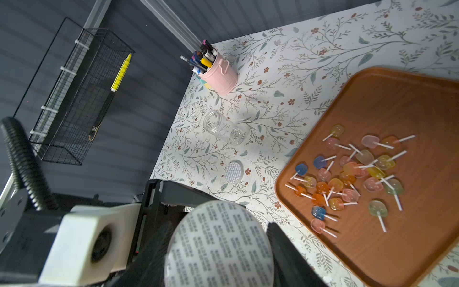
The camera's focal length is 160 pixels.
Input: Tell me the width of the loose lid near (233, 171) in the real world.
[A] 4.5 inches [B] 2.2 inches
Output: [B] 2.2 inches
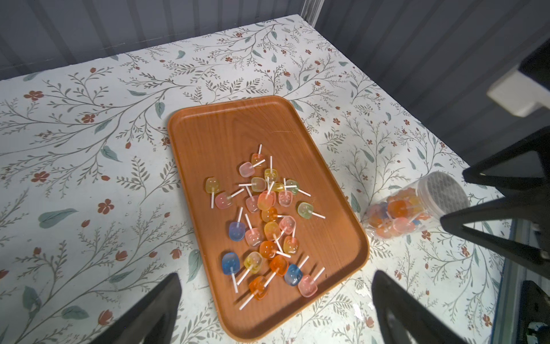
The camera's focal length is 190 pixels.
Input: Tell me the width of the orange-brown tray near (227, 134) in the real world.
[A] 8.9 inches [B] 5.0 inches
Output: [A] 8.9 inches
